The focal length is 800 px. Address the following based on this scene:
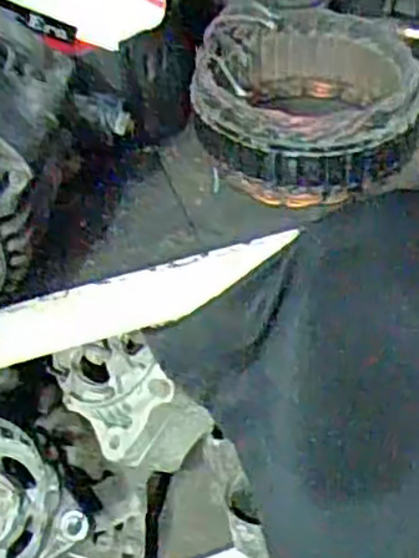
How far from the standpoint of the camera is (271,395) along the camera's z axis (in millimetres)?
454

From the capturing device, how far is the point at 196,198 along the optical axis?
18.56 inches

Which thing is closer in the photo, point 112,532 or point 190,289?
point 190,289

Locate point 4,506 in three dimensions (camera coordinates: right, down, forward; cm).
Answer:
(-15.0, 16.7, 58.2)

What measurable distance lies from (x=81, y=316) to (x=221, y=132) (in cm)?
12.8

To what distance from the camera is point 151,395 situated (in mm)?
558

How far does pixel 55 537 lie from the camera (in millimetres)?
545

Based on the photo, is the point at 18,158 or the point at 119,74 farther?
the point at 119,74

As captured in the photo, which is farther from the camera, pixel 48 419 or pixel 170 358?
pixel 48 419

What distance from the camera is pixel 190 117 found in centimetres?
47.8

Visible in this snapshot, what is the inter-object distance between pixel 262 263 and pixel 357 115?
0.09 m

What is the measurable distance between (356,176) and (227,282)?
0.305 feet

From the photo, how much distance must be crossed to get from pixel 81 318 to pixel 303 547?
0.19 m

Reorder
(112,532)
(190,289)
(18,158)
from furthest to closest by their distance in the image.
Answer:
(112,532) > (190,289) > (18,158)

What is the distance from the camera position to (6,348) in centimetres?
41.4

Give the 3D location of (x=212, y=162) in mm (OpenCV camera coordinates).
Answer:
(3, -66, 475)

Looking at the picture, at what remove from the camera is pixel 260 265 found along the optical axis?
1.399ft

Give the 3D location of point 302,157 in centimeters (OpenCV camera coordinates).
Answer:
(5.0, -6.4, 43.6)

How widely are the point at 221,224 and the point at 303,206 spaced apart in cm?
4.8

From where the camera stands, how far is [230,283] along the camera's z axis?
0.43 metres

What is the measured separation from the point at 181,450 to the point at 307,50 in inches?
11.91

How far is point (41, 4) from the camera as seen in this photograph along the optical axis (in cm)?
44.9

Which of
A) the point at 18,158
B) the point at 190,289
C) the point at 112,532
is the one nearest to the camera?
the point at 18,158
